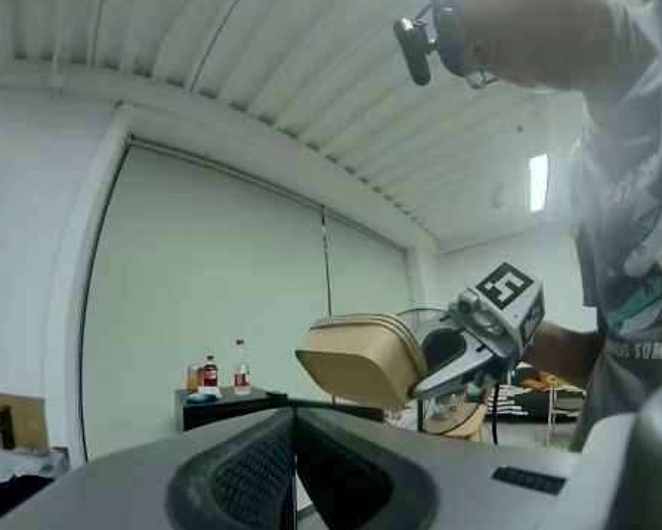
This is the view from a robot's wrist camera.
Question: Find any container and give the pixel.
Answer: x=367, y=358

